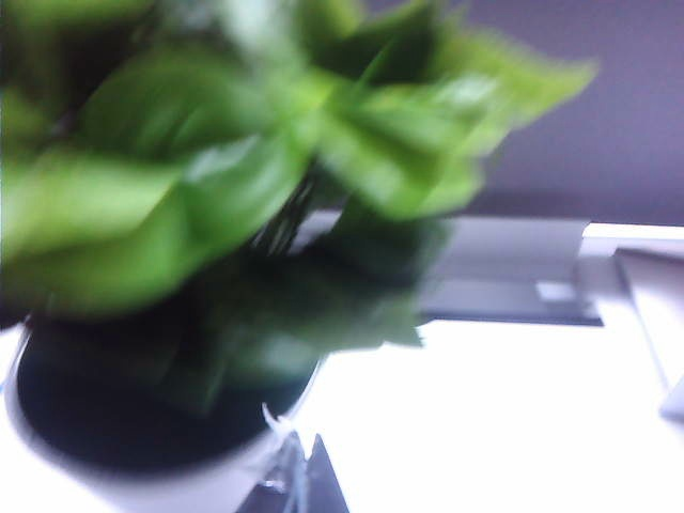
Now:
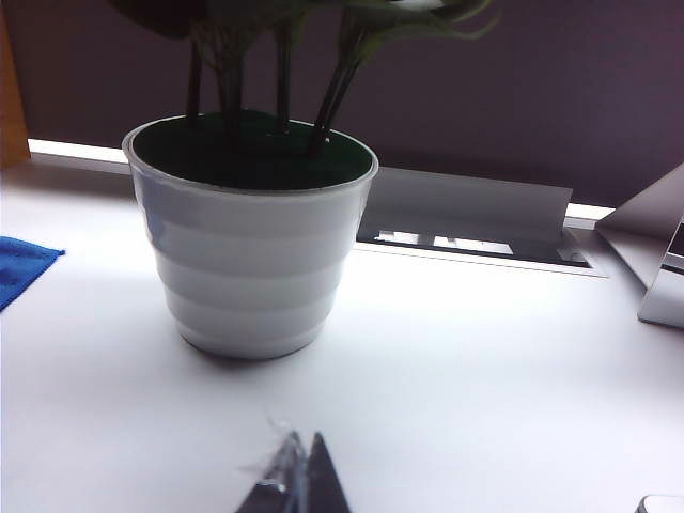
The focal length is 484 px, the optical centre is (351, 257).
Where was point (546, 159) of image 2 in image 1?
[558, 185]
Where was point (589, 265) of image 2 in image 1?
[601, 322]
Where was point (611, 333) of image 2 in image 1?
[621, 448]
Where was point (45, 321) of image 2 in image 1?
out of view
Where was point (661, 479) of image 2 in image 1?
out of view
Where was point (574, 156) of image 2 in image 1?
[592, 180]
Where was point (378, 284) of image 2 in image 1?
[355, 390]
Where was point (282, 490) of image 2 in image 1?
on the gripper
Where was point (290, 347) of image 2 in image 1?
out of view
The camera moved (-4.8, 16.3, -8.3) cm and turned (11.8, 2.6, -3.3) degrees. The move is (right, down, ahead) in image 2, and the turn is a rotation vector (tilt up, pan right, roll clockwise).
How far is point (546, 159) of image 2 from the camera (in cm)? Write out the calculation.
Same point in image 1: (558, 185)
Lens distortion: small
Corrected for the turn = (558, 185) rotated by (-11.8, -2.6, 3.3) degrees = (532, 297)
Shift in y = 297 - 159 = 138 px
Pixels from centre = 297 - 257 = 40 px
Depth = (focal length * move down - pixels from centre * move ahead) / shift = (484 * 16.3 - 40 * (-8.3)) / 138 = (7889.2 - (-332)) / 138 = 8221.2 / 138 = 59.6 cm
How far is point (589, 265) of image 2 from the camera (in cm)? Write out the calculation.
Same point in image 1: (601, 322)
Lens distortion: small
Corrected for the turn = (601, 322) rotated by (-11.8, -2.6, 3.3) degrees = (579, 440)
Shift in y = 440 - 265 = 175 px
Pixels from centre = 440 - 257 = 183 px
Depth = (focal length * move down - pixels from centre * move ahead) / shift = (484 * 16.3 - 183 * (-8.3)) / 175 = (7889.2 - (-1518.9)) / 175 = 9408.1 / 175 = 53.8 cm
